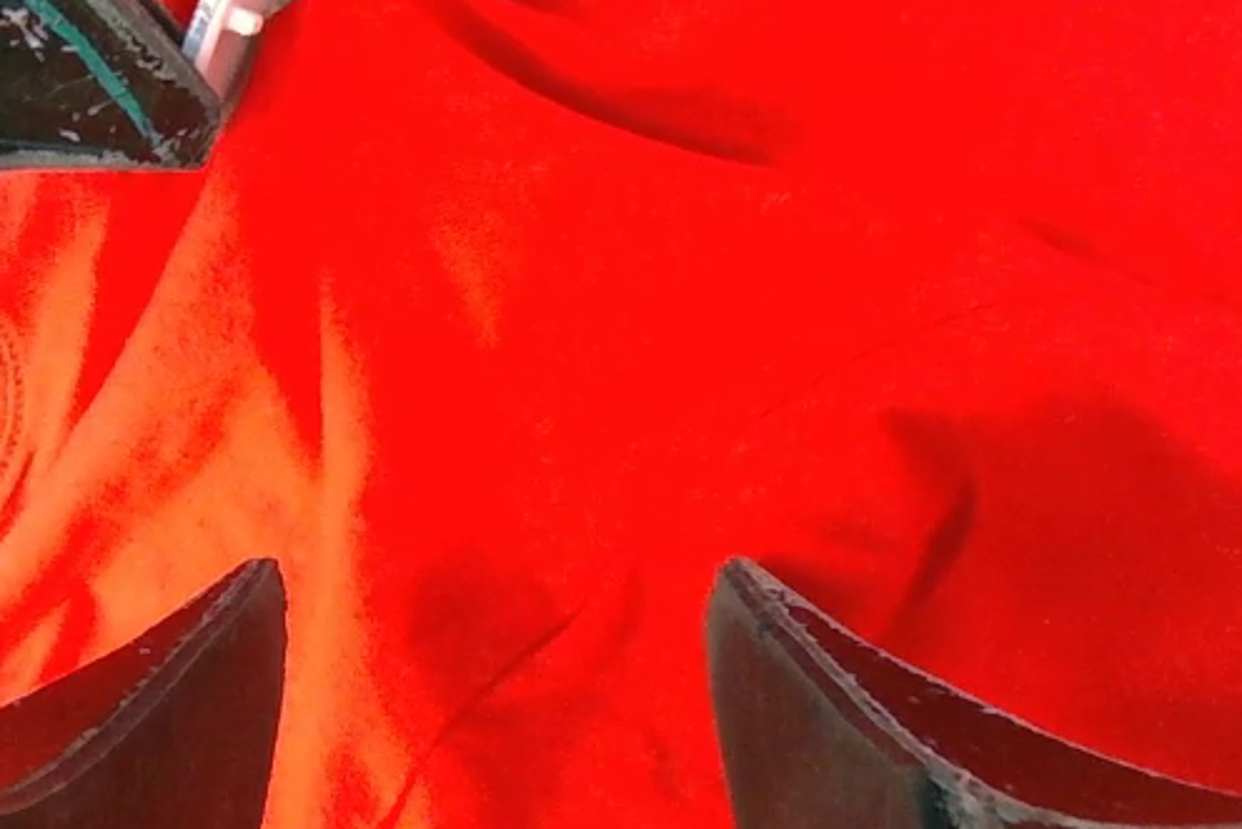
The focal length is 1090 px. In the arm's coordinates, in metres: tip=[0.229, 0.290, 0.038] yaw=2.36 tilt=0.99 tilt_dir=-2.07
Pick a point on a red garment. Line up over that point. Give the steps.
Red garment: pixel (927, 229)
Spot straight below the gripper: (547, 569)
Offset right in the picture ≈ 0.057 m
Offset up in the picture ≈ 0.048 m
Picture right, in the arm's axes = (cos(yaw), sin(yaw)) = (cos(2.36), sin(2.36)) = (-0.710, 0.704)
Picture up, in the arm's axes = (-sin(yaw), cos(yaw)) = (-0.704, -0.710)
Move = offset right × picture right + offset up × picture up = 0.057 × (-0.710, 0.704) + 0.048 × (-0.704, -0.710) = (-0.074, 0.006) m
Target = tip + move = (0.229, 0.290) + (-0.074, 0.006) = (0.155, 0.296) m
Distance to move = √((-0.074)² + 0.006²) = 0.074 m
Lined up to begin with (within 0.02 m)? 0.074 ≥ 0.02, so no
